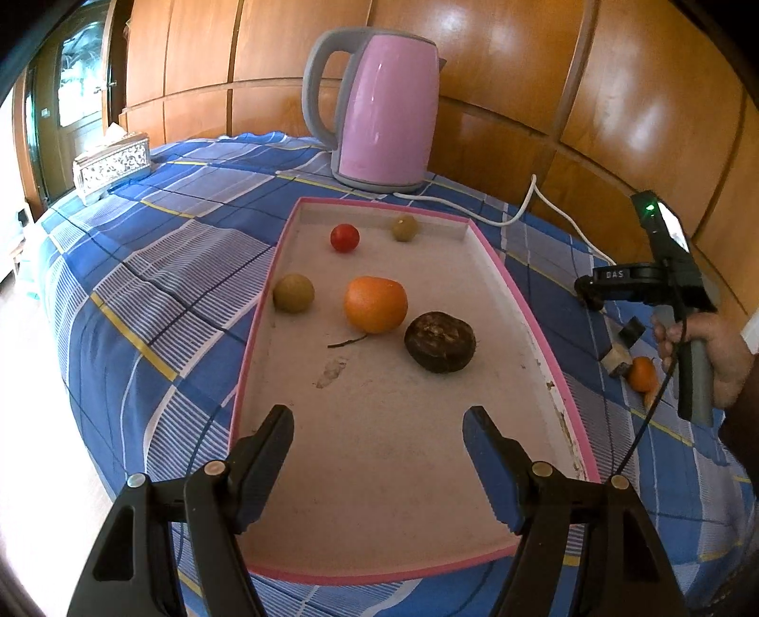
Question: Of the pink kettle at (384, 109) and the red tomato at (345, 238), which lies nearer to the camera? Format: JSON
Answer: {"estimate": "red tomato"}

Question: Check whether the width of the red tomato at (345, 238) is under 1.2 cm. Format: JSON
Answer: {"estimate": false}

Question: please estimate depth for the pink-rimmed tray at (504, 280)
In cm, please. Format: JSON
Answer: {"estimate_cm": 23.4}

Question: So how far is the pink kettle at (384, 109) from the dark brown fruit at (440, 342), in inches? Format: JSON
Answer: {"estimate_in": 12.4}

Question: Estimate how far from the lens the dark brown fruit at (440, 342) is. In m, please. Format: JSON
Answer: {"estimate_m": 0.173}

